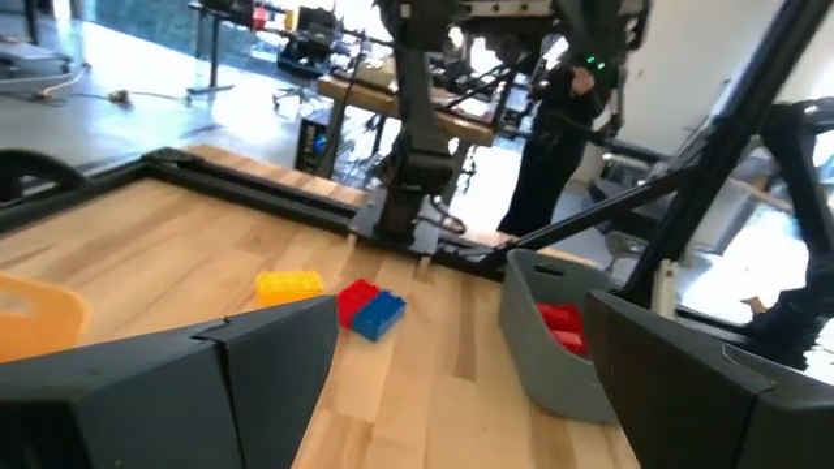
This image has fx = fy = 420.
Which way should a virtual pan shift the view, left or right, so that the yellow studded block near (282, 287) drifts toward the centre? left
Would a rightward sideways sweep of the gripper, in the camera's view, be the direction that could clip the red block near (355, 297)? no
